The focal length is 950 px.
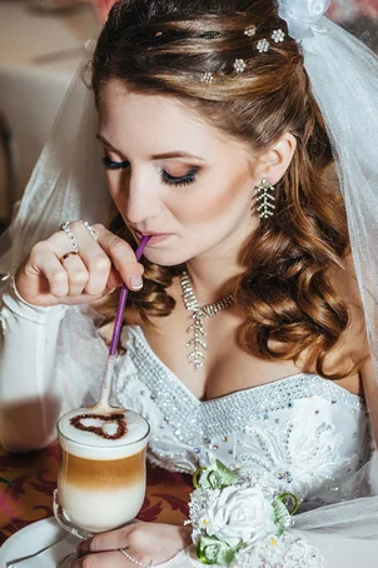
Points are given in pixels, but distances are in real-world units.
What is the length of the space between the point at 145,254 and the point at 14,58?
273cm

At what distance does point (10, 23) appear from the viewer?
14.9 feet

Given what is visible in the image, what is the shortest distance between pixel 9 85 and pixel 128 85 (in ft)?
8.85

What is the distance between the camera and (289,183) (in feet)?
5.68

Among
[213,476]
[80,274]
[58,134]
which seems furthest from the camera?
[58,134]

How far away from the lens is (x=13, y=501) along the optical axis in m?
1.60

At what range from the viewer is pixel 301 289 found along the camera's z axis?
1.72 metres

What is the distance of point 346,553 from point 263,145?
67cm

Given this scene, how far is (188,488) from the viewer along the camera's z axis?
167cm

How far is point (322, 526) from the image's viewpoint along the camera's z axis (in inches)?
58.2

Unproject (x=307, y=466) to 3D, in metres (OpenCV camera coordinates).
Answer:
(0.21, 0.33, 1.73)

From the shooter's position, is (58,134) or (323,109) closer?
(323,109)

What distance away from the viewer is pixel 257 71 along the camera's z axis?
1.55m

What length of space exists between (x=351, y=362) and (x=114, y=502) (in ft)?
1.78

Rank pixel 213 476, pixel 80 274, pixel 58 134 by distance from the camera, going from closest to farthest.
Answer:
pixel 213 476, pixel 80 274, pixel 58 134

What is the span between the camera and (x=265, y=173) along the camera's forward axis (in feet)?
5.47

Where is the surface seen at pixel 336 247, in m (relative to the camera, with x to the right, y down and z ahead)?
(0.27, -0.07, 1.74)

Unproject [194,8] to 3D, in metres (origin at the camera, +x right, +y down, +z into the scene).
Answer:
(0.01, -0.44, 1.52)

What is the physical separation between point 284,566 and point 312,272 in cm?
57

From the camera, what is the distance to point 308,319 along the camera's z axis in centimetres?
172

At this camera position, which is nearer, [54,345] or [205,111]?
[205,111]

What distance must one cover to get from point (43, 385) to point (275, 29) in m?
0.79

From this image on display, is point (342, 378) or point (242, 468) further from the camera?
point (342, 378)
